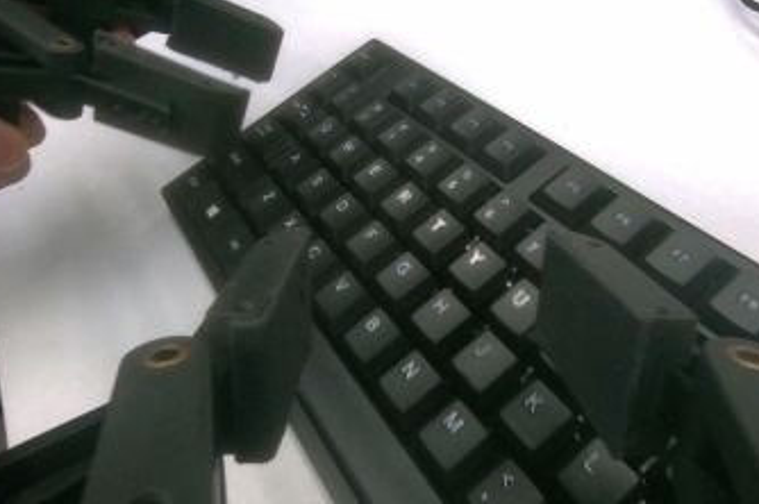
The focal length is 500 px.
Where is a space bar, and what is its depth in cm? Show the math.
Location: (382, 475)
Endpoints: (330, 449), (378, 415)
Size in the image = √((378 − 330)² + (449 − 415)²) = 59 px
Real size ≈ 1.6 cm
Depth = focal length × real size ÷ size in the image = 500 × 1.6 ÷ 59 = 13.6 cm
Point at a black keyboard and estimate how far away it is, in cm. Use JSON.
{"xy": [387, 162], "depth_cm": 18.9}
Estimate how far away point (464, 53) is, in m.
0.251
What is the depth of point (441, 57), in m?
0.254
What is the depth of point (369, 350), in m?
0.147
